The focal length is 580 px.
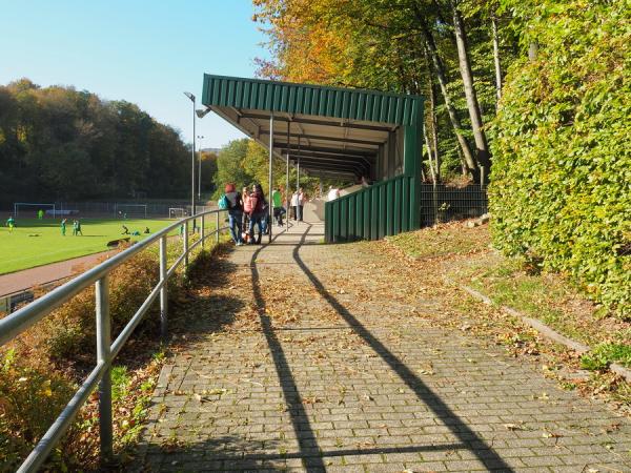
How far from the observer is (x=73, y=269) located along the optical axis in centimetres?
761

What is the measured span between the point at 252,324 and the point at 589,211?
3.88 m

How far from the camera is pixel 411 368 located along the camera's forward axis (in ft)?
17.1

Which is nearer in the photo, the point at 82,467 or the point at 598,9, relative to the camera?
the point at 82,467

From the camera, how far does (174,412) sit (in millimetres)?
4133

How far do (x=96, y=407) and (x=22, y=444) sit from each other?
75.5 inches

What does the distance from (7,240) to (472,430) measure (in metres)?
46.2

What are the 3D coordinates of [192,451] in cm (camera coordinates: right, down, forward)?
(-76, 133, 356)

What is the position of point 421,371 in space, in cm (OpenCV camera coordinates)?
(94, 120, 511)

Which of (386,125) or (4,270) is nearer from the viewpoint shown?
(386,125)

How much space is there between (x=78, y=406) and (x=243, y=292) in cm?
593

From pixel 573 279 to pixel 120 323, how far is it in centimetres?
518

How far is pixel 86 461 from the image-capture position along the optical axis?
319cm

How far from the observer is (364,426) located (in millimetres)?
3943

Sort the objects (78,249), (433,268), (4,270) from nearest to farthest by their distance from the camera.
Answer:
(433,268), (4,270), (78,249)

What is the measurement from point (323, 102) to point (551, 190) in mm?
8798

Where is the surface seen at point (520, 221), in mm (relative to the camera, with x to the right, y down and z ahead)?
(2853, -213, 8031)

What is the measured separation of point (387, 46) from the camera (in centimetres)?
2308

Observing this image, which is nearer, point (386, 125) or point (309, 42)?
point (386, 125)

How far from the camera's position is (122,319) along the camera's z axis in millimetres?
6383

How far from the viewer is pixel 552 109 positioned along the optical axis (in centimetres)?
700

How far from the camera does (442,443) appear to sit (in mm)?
3668

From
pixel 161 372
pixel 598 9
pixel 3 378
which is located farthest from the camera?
pixel 598 9
